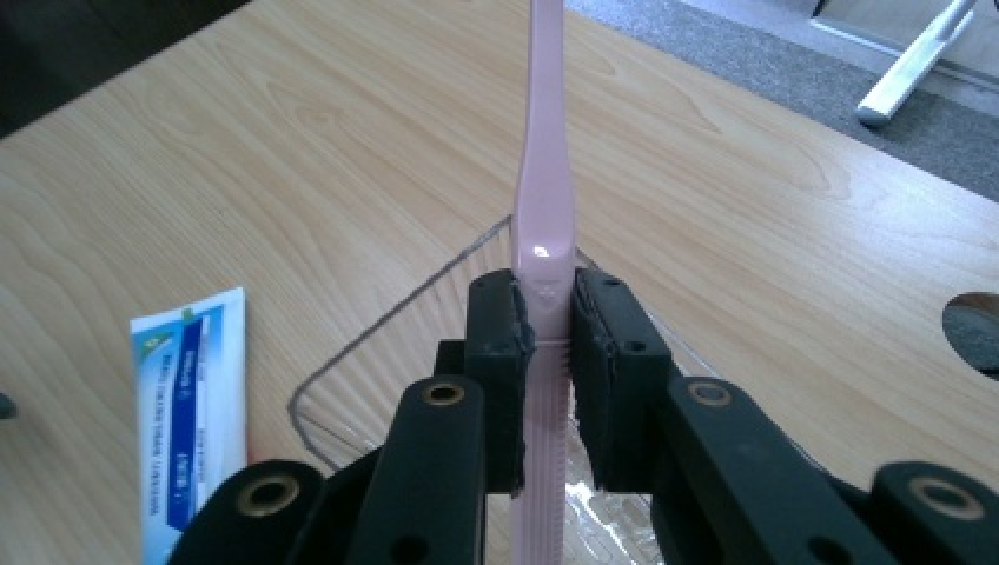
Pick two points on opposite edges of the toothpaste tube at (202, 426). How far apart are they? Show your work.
Real size ≈ 4.5 cm
Edge pixels: (137, 426), (243, 426)
Apparent size = 243 - 137 = 106 px
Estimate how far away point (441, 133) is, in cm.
33.5
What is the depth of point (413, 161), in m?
0.324
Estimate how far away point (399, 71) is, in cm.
36.9
